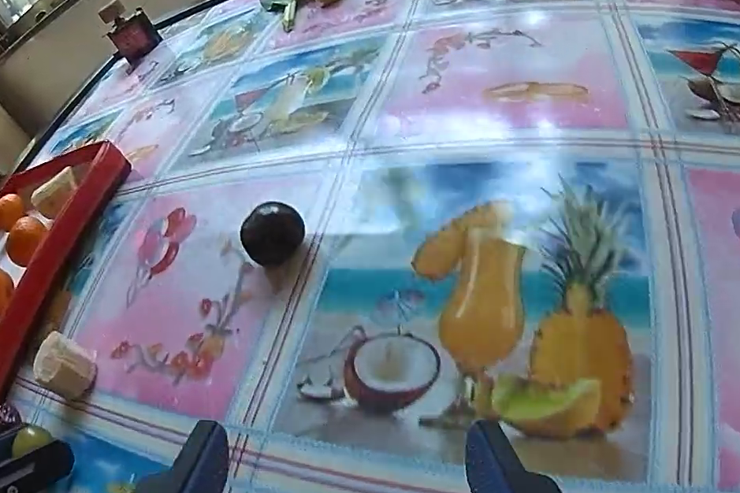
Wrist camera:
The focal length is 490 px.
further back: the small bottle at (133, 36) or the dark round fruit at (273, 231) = the small bottle
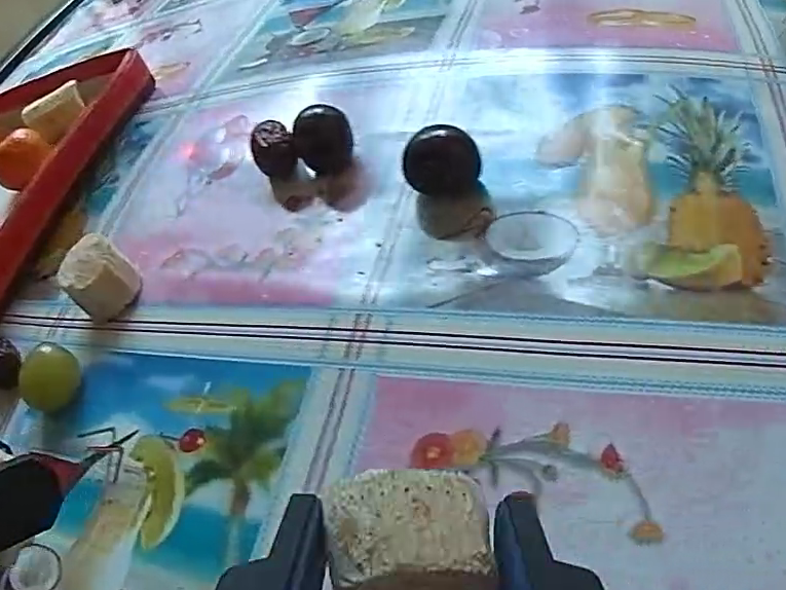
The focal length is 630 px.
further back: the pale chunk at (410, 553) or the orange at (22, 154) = the orange
